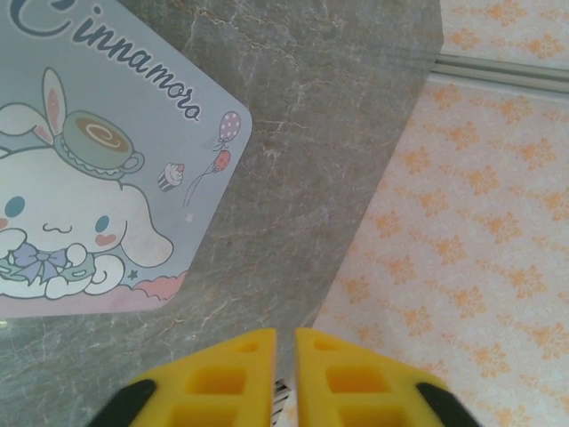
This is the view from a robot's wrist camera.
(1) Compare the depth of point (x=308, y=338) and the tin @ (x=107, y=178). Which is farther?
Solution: the tin @ (x=107, y=178)
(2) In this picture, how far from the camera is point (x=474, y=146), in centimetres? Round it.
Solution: 65 centimetres
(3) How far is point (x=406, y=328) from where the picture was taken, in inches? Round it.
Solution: 25 inches
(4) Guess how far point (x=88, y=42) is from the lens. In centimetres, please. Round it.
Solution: 12 centimetres
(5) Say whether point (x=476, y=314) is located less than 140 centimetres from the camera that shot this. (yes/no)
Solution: yes
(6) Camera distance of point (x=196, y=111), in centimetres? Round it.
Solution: 17 centimetres
